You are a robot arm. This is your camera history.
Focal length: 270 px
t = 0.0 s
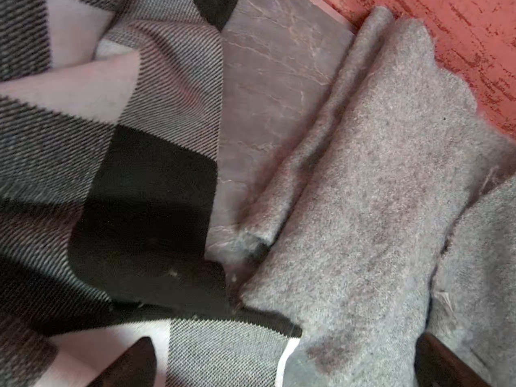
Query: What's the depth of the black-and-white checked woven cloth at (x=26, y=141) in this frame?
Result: About 126 mm.
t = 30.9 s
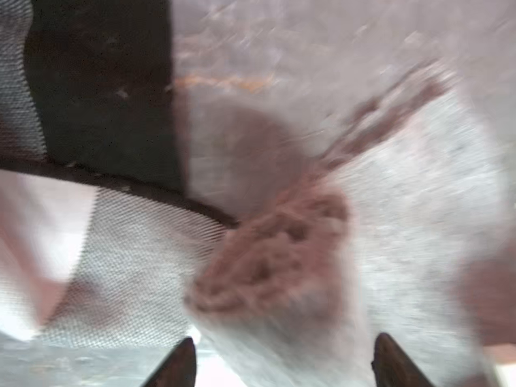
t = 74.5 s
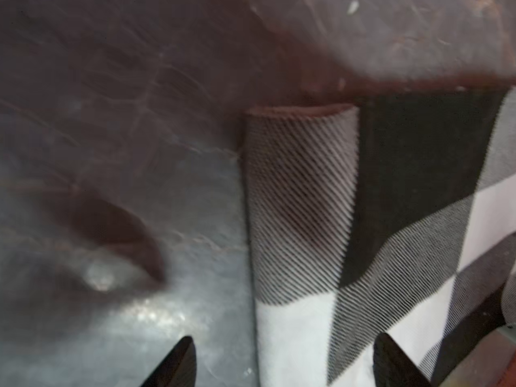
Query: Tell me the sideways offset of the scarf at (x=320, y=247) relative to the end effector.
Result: It's 14 mm right.
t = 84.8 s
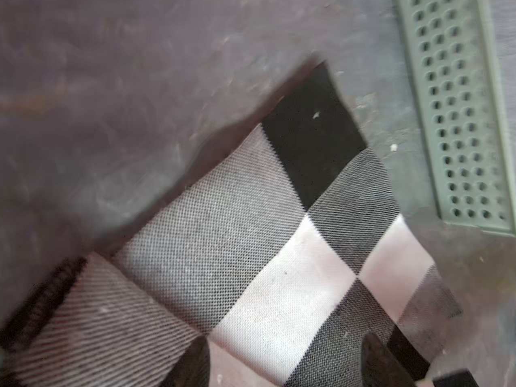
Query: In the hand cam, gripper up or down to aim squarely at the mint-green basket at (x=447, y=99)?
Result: Up.
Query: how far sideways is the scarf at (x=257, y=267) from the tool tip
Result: Roughly 21 mm left for the scarf at (x=257, y=267).
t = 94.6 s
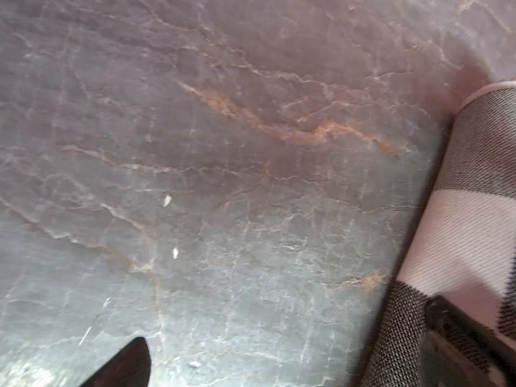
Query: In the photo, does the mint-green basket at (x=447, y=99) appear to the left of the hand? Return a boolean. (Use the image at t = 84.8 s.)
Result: false
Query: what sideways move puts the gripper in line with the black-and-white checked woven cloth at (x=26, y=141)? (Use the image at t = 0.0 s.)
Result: Should be 120 mm left.
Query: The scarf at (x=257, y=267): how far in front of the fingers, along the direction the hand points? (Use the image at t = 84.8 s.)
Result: Looks like 94 mm.
